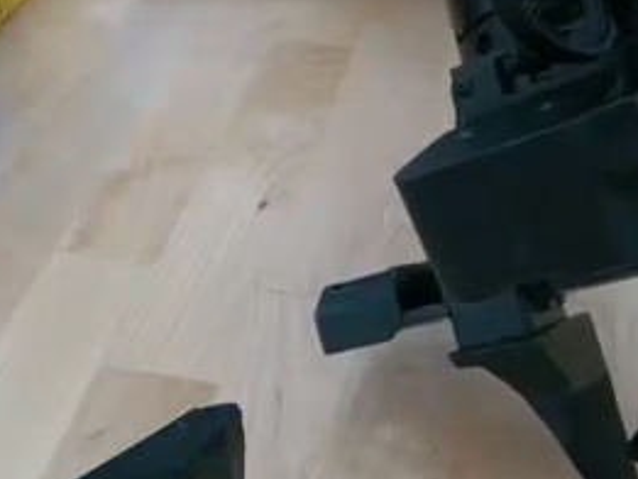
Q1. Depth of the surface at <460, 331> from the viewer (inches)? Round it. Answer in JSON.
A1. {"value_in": 9}

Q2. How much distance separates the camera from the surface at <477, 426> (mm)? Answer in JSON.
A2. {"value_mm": 267}

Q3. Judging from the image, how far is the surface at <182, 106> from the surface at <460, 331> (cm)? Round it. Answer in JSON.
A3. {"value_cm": 23}

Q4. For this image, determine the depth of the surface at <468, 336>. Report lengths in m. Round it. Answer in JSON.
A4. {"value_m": 0.22}

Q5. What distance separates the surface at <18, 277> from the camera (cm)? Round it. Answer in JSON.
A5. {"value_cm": 34}

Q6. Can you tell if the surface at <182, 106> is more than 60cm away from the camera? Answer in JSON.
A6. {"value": false}

